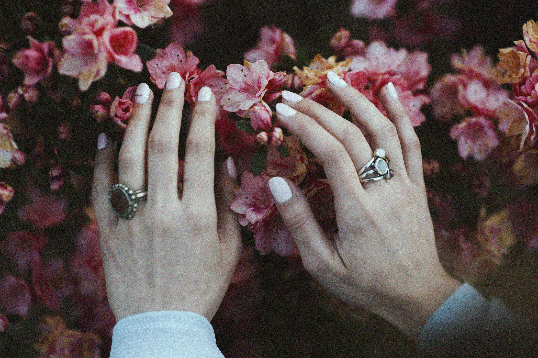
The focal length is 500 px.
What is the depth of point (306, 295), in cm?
45.9
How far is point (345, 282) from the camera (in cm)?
32.2
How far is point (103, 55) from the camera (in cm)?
26.5
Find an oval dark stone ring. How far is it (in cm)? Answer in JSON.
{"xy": [125, 200], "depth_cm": 30.6}
